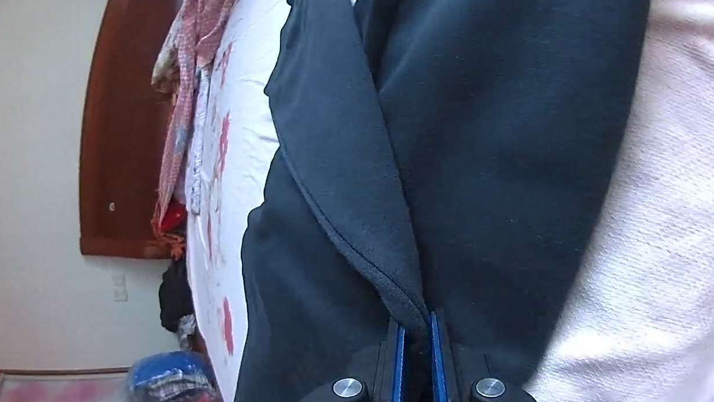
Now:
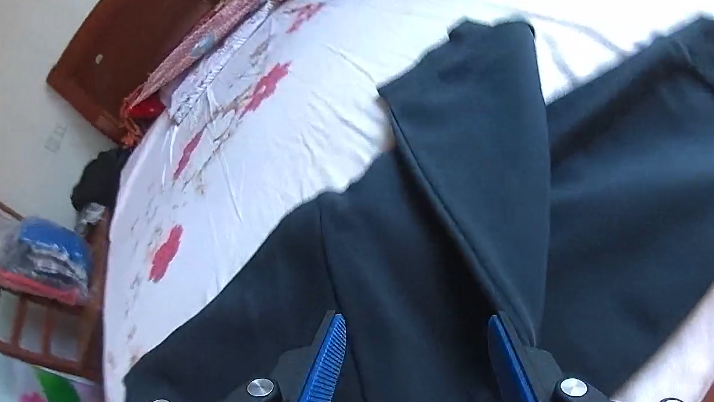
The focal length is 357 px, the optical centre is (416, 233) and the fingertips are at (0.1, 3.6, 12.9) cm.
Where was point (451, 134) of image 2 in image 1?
[293, 99]
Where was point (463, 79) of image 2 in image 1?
[298, 37]
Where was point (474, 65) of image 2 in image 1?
[300, 18]
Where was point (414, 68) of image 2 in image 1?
[279, 53]
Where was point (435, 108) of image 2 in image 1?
[287, 82]
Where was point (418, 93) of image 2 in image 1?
[279, 76]
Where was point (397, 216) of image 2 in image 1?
[289, 204]
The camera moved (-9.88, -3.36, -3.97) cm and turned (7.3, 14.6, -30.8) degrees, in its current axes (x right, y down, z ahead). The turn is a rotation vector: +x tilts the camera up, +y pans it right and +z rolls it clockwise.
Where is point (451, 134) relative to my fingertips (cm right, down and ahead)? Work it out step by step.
In image 1: (293, 99)
Lens distortion: significant, but it mostly cancels in the depth
With the camera's turn undone = (293, 99) rotated by (-7.3, -14.6, 30.8) degrees = (277, 67)
Shift in x = 277 - 451 = -174 px
Pixels from centre = 277 - 416 = -139 px
Depth = (focal length × move right - pixels from centre × move ahead) / shift = (357 × (-9.88) - (-139) × (-3.97)) / (-174) = (-3527.16 - 551.83) / (-174) = -4078.99 / (-174) = 23.4 cm
Right of the camera ≈ 2.4 cm
Down from the camera ≈ -6.6 cm
Offset = (right, down, depth) - fingertips = (2.4, -6.6, 23.4) - (0.1, 3.6, 12.9) = (2.3, -10.2, 10.5) cm
Between the fingers? no
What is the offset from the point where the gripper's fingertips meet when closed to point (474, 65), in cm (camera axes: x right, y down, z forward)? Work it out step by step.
In image 1: (300, 18)
Lens distortion: significant, but it mostly cancels in the depth
With the camera's turn undone = (300, 18) rotated by (-7.3, -14.6, 30.8) degrees = (328, 10)
Shift in x = 328 - 474 = -146 px
Pixels from centre = 328 - 416 = -88 px
Depth = (focal length × move right - pixels from centre × move ahead) / shift = (357 × (-9.88) - (-88) × (-3.97)) / (-146) = (-3527.16 - 349.36) / (-146) = -3876.52 / (-146) = 26.6 cm
Right of the camera ≈ 4.7 cm
Down from the camera ≈ -13.7 cm
Offset = (right, down, depth) - fingertips = (4.7, -13.7, 26.6) - (0.1, 3.6, 12.9) = (4.6, -17.3, 13.7) cm
Between the fingers? no
